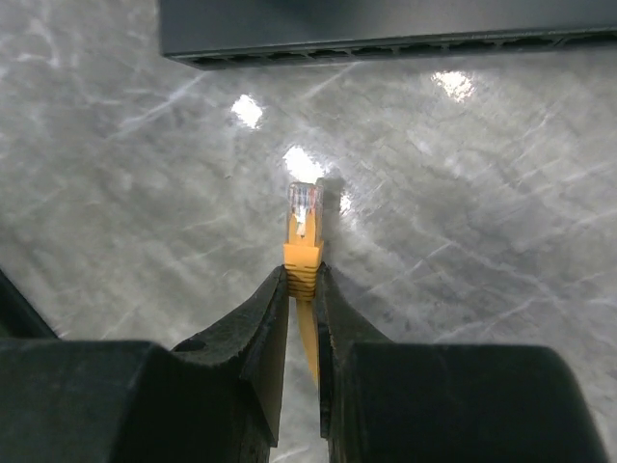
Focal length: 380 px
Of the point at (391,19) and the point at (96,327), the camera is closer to the point at (391,19).
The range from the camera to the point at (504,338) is 135 millimetres.
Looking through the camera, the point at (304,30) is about 112 millimetres away.
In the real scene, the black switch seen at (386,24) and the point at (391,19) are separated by 2 millimetres, point to point.
